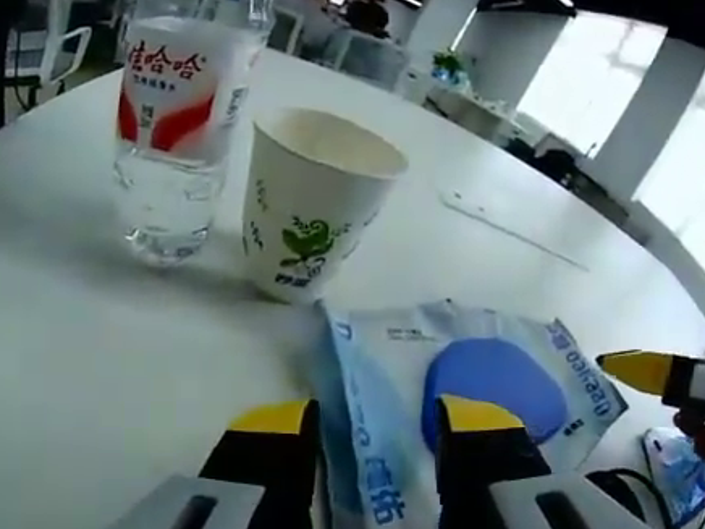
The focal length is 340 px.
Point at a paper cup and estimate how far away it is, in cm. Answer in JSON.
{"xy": [322, 172], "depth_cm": 12.0}
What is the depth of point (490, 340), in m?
0.195
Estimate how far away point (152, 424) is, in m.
0.097
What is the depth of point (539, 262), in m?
0.371
